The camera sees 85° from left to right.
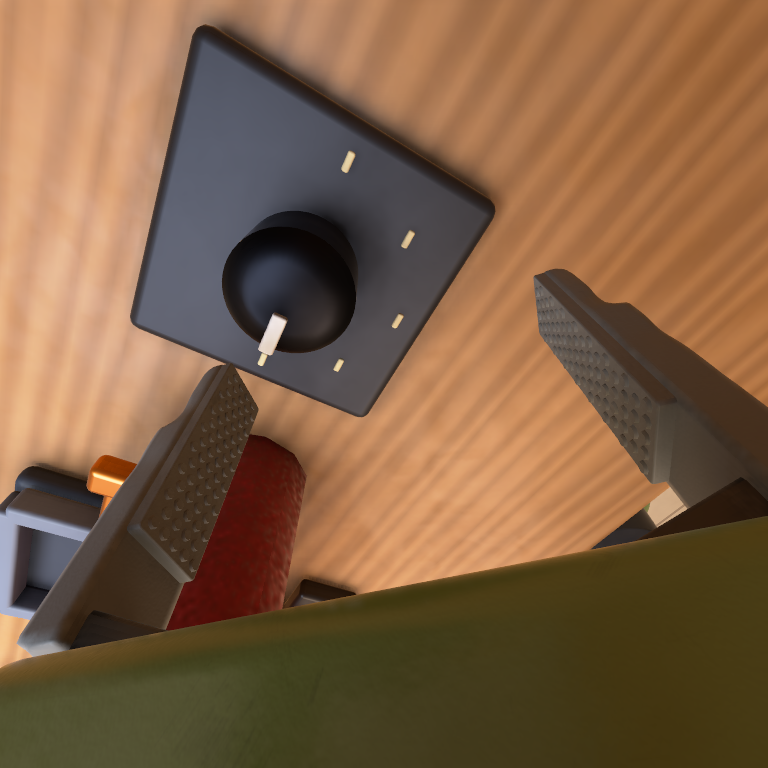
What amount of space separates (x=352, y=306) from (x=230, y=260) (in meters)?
0.048

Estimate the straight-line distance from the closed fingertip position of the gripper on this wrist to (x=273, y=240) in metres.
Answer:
0.055

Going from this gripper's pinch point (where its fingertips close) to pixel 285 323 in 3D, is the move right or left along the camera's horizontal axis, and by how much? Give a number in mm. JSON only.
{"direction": "left", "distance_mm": 38}

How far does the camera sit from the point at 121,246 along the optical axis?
19.2cm

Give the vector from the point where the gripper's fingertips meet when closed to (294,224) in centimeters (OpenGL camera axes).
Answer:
(-3.3, 4.7, -0.9)

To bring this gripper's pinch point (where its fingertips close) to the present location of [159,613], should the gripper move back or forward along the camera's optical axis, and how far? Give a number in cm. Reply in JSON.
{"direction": "back", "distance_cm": 5.3}

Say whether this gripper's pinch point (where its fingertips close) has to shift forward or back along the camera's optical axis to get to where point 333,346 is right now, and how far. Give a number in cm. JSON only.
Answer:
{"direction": "forward", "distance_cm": 6.3}

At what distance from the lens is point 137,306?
196 millimetres

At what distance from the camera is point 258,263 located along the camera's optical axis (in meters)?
0.152

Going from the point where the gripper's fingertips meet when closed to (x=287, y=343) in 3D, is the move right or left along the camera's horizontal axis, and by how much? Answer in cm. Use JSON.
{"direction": "left", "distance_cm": 3.9}

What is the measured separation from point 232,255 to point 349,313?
0.048 m

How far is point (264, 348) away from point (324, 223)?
0.185 ft

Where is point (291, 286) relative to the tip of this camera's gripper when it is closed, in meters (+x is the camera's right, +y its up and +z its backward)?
(-0.035, 0.024, -0.011)

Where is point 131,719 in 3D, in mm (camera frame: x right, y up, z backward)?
(-26, -35, -43)

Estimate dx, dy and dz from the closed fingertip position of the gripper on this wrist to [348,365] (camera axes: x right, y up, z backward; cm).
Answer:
(-1.8, -0.3, -6.9)

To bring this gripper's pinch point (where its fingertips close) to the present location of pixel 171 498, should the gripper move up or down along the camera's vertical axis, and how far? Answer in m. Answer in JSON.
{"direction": "down", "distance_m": 0.040}

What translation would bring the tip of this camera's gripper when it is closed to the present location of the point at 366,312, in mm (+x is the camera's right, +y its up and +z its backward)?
(-8, 22, -54)

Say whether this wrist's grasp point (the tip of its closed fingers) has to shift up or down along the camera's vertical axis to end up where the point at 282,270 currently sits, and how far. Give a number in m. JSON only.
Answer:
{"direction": "up", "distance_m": 0.029}

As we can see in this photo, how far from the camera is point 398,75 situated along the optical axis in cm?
15.9

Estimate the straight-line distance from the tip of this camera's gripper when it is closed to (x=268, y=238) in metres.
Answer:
0.057
